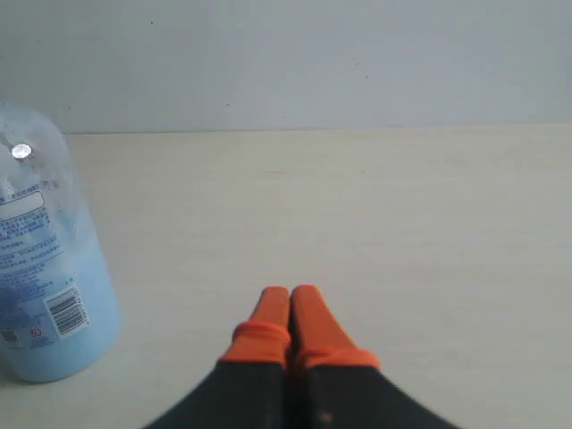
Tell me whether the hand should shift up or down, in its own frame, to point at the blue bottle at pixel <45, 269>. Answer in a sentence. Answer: You'd move down.
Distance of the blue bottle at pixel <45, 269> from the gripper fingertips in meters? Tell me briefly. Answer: 0.213 m away.
